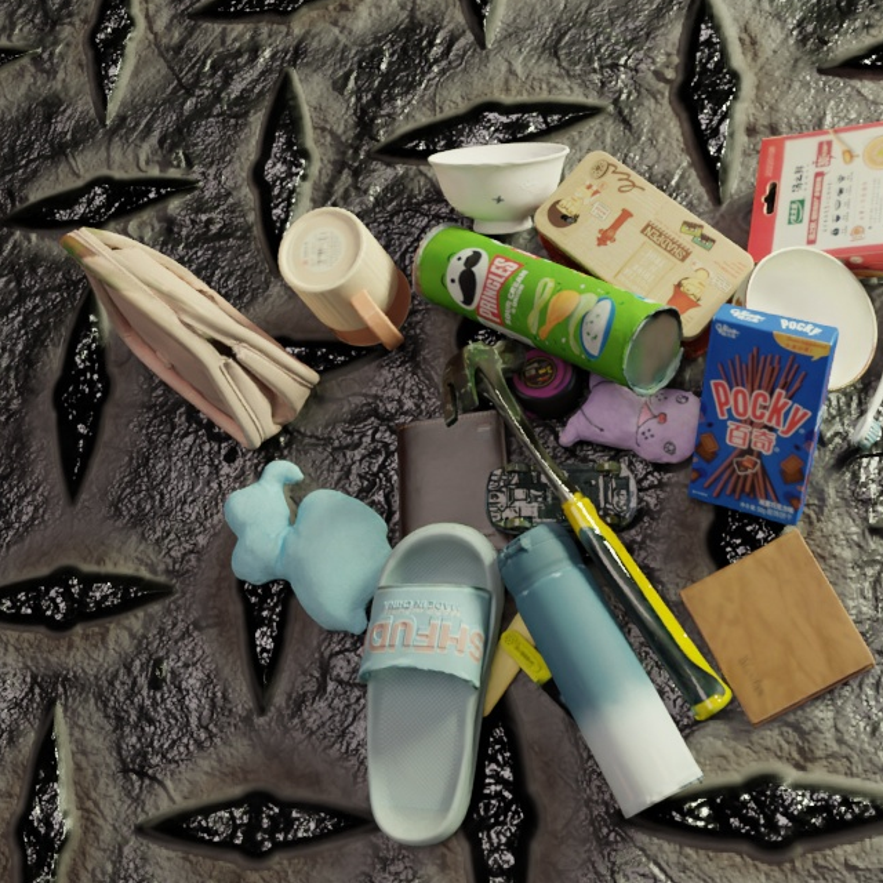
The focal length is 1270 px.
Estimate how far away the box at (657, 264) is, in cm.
102.0
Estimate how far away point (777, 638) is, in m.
0.918
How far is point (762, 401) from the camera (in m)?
0.903
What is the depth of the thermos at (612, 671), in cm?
92.5
